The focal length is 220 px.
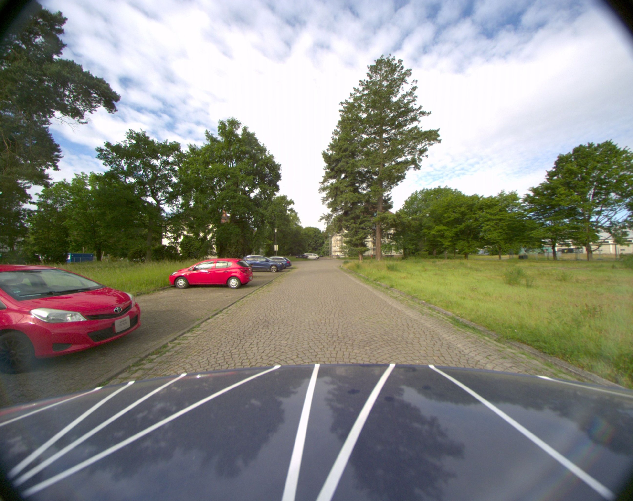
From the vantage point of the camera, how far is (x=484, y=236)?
117ft

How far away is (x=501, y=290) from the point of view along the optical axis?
8877mm

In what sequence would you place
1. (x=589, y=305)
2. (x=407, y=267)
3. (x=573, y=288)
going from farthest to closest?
(x=407, y=267) → (x=573, y=288) → (x=589, y=305)

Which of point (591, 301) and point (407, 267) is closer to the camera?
point (591, 301)

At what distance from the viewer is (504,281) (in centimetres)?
1026

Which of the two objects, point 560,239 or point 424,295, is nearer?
point 424,295

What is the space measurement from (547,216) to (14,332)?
40644 millimetres

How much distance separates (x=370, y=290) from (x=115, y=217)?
34.9m

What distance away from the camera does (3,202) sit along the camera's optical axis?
14.8 meters

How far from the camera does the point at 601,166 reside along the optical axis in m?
19.2

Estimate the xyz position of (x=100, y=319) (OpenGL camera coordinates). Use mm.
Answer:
(-3592, -1090, -3672)

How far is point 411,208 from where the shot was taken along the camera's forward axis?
54554 mm

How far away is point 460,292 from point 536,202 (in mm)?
26627

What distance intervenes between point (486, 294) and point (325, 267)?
66.1ft

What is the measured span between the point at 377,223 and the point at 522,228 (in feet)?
62.3

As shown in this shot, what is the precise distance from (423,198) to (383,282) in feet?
163

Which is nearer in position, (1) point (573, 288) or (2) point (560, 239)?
(1) point (573, 288)

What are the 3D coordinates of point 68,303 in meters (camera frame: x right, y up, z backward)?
(-4.31, -0.88, -3.85)

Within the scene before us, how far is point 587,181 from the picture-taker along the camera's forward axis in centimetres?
2005

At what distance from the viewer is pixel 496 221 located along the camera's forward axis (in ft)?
99.3

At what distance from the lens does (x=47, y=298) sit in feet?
12.5

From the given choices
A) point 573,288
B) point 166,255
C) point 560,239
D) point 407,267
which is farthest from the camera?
point 166,255

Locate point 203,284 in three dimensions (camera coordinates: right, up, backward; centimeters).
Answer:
(-548, -148, -1063)
